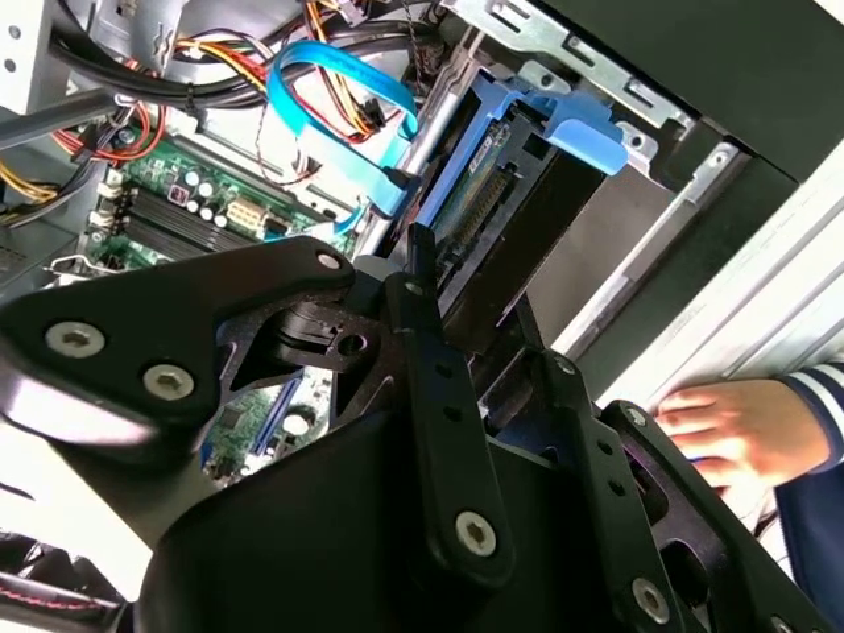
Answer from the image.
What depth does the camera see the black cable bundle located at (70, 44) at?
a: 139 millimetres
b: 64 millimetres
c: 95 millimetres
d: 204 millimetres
d
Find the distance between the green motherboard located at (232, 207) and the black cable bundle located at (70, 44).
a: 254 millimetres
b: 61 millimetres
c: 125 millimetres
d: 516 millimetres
c
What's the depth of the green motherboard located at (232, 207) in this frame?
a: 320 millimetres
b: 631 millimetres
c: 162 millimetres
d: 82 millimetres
a
